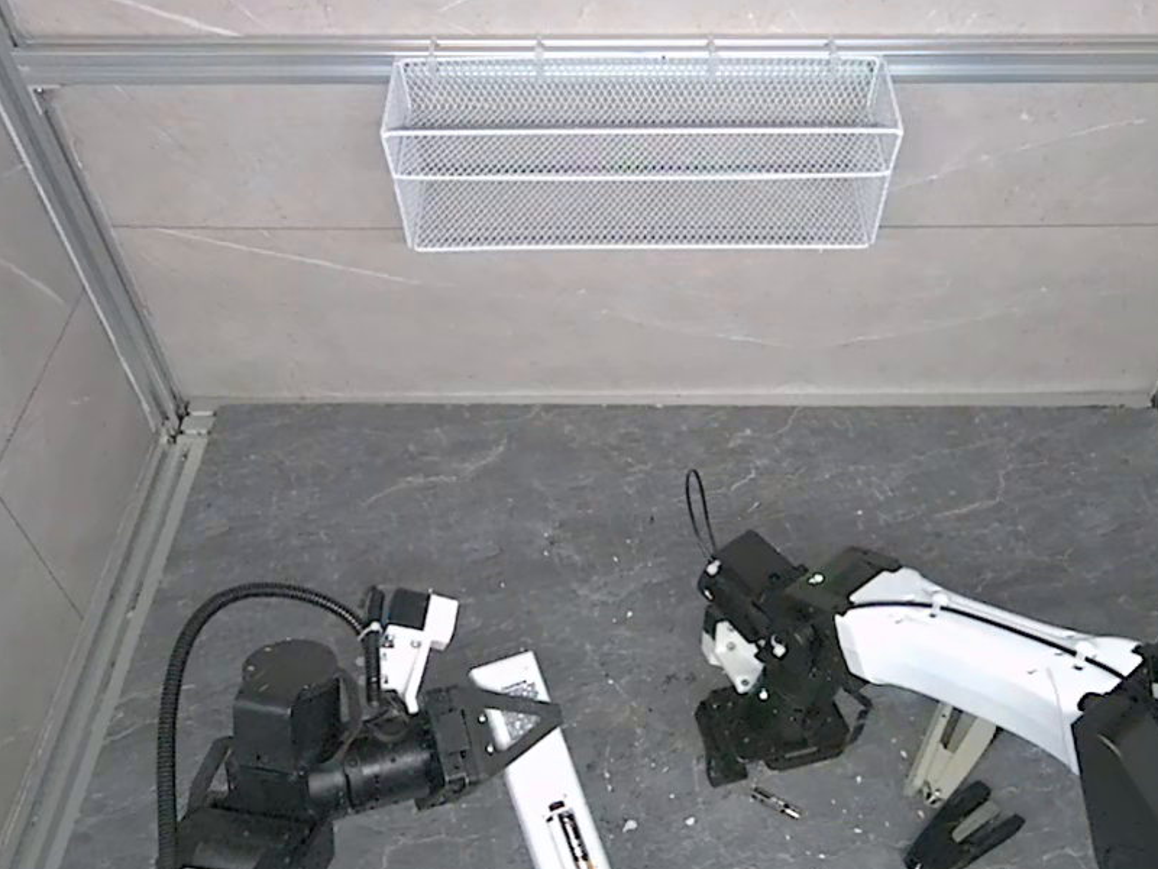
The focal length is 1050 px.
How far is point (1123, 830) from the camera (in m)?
0.52
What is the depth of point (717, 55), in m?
0.91
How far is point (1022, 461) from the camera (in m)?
1.18
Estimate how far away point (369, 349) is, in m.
1.21
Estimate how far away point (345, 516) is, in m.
1.13
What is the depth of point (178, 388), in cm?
124.2
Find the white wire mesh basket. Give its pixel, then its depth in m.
(540, 126), 0.935 m
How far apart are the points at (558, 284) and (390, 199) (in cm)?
27.3
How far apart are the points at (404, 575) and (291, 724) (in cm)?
46.8
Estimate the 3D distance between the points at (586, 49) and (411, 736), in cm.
59.6
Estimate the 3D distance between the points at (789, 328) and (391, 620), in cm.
63.2
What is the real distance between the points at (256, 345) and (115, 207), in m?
0.20
